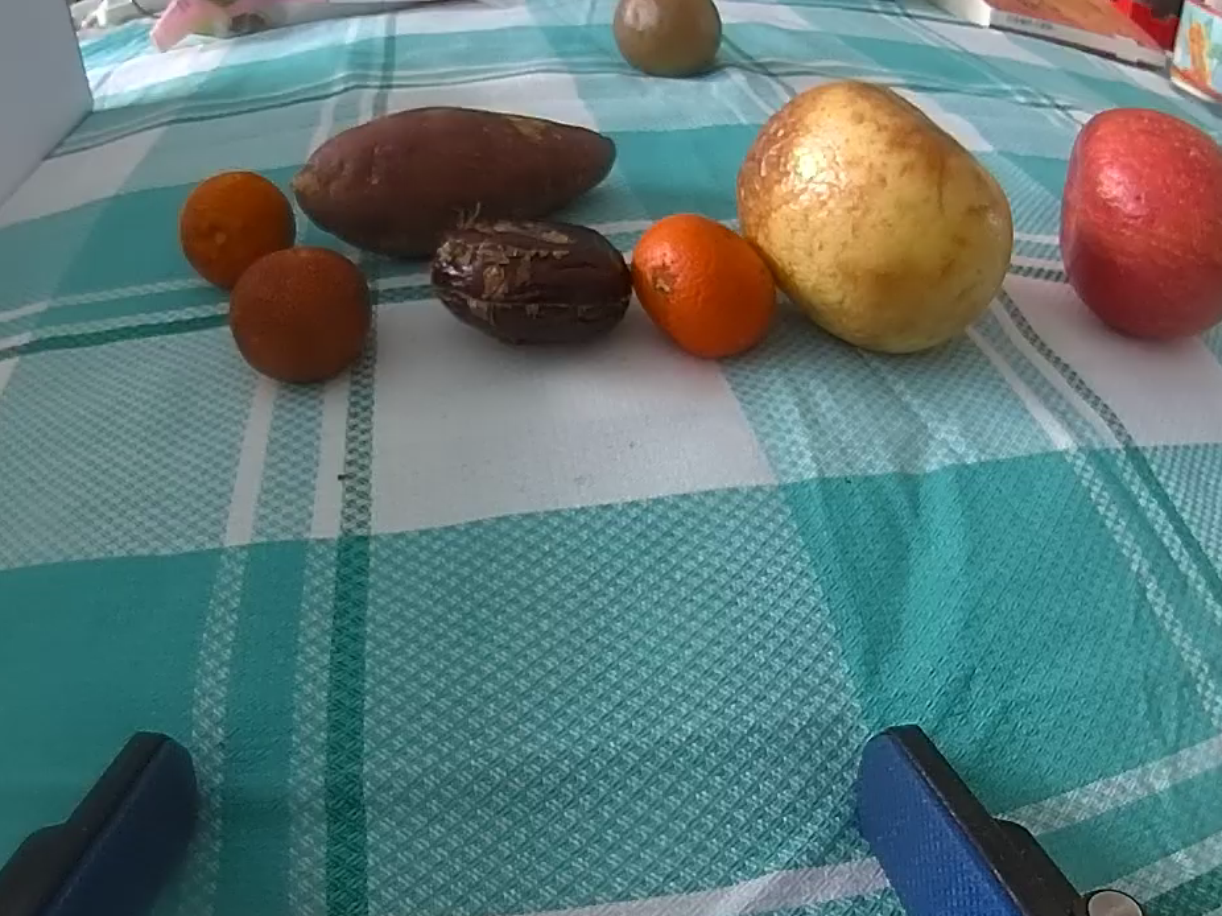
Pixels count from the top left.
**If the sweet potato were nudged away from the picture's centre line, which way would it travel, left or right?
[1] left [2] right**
[1] left

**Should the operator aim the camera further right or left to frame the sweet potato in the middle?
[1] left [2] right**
[1] left

